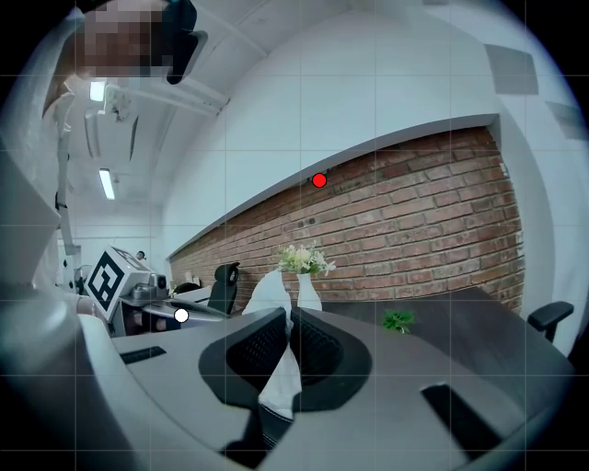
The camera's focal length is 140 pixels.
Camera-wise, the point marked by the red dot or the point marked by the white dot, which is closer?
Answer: point marked by the white dot
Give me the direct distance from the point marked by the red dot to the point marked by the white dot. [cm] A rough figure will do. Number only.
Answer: 77
